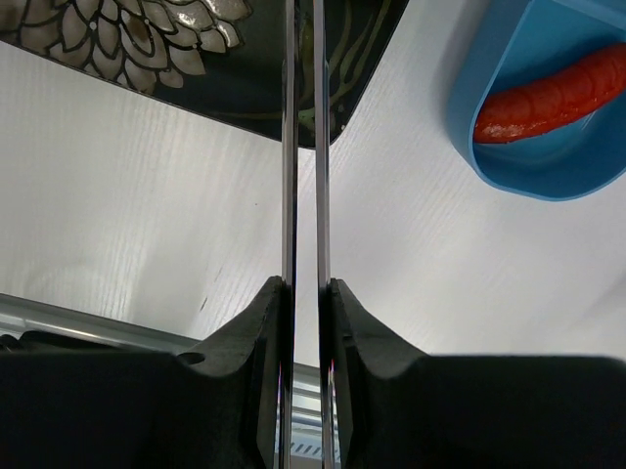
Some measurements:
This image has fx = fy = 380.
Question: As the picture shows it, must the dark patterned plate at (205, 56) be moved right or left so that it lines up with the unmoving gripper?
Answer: right

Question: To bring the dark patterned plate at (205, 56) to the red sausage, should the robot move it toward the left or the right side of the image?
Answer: right

